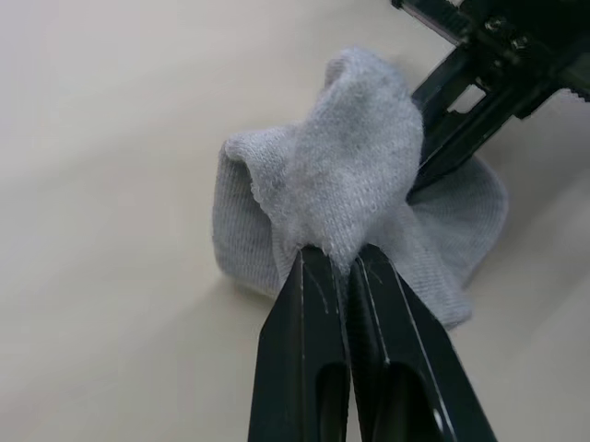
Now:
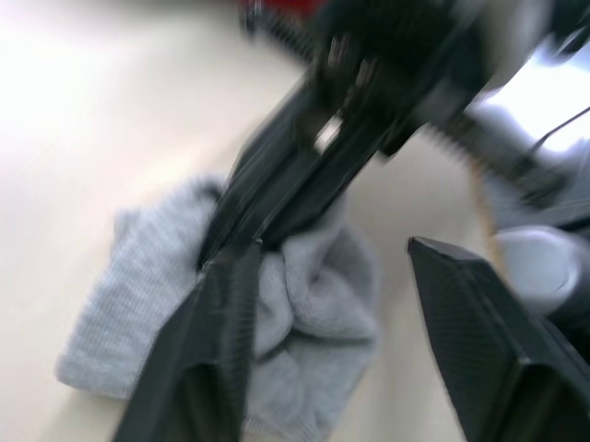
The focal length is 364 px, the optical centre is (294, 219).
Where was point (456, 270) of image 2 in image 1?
on the gripper
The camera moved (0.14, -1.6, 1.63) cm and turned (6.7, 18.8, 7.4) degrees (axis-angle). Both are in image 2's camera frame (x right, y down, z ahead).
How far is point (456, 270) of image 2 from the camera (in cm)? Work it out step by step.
Same point in image 1: it moves with the camera, so can't triangulate
Depth ≈ 7.2 cm
